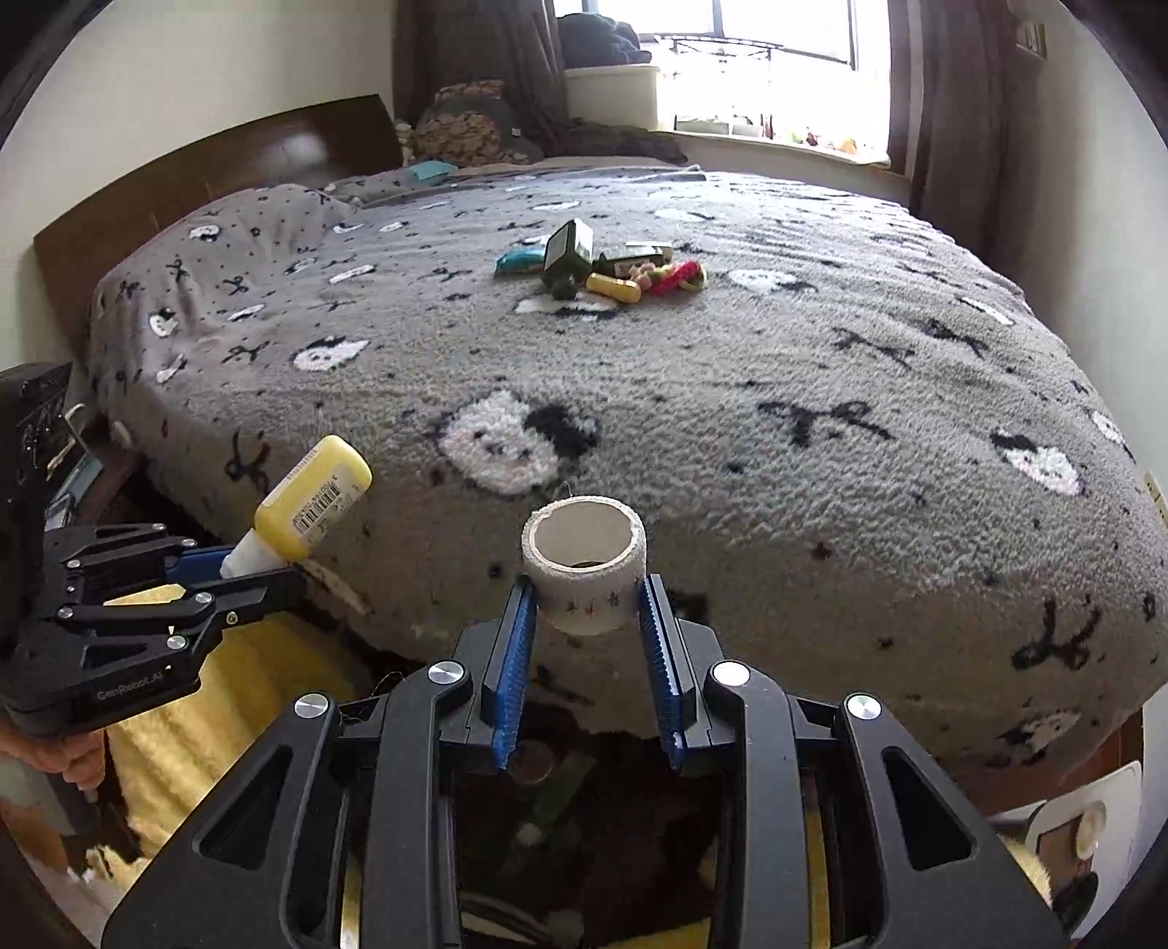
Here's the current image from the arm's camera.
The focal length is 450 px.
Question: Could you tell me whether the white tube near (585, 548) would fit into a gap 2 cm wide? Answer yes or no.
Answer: no

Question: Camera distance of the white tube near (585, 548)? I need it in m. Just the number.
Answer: 0.129

